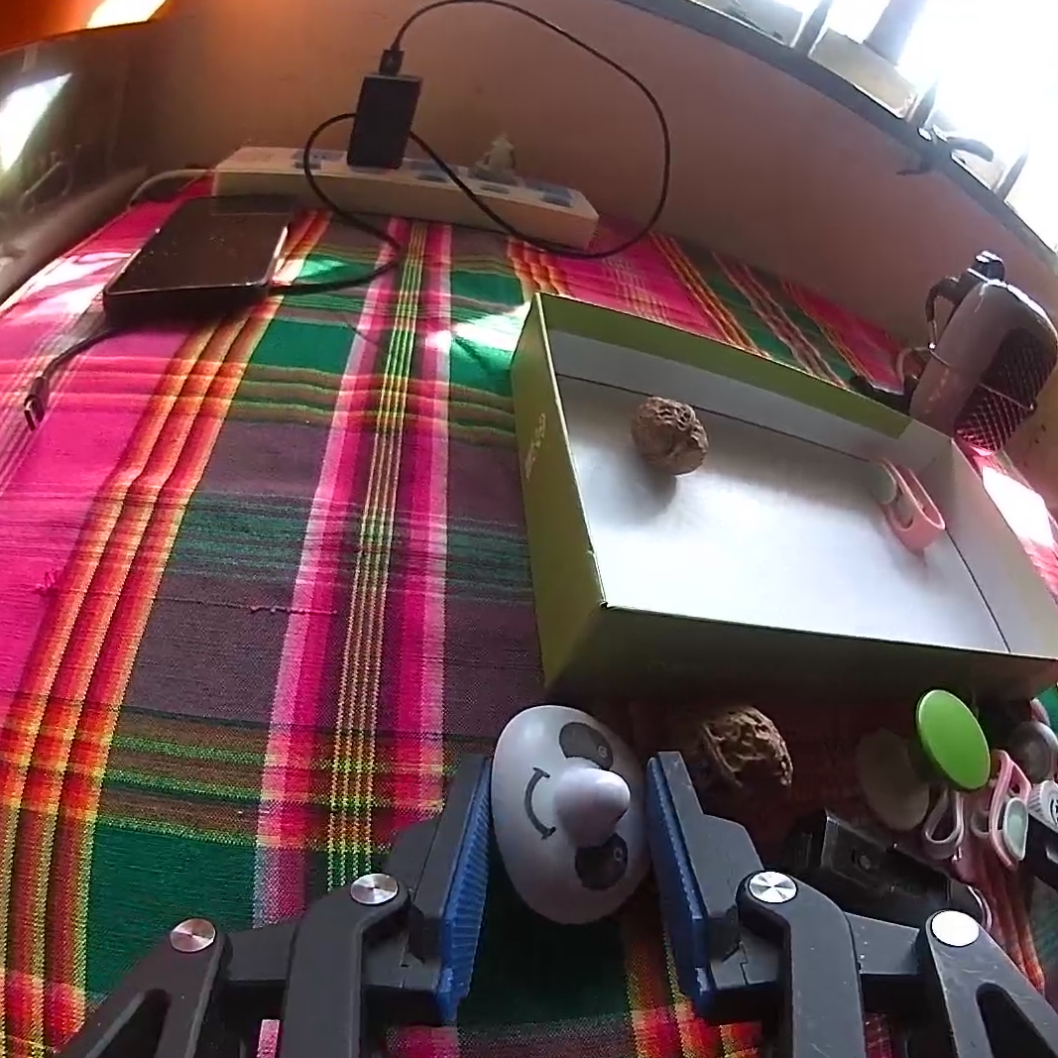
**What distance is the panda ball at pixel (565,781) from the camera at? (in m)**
Around 0.109 m.

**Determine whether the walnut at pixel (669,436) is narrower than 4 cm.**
Yes.

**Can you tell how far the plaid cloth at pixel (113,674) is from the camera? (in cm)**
Somewhere near 11.2 cm.

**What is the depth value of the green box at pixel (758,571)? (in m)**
Close to 0.203 m.

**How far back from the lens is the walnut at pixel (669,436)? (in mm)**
200 mm.

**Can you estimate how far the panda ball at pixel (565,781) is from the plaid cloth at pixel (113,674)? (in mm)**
Just about 106 mm.

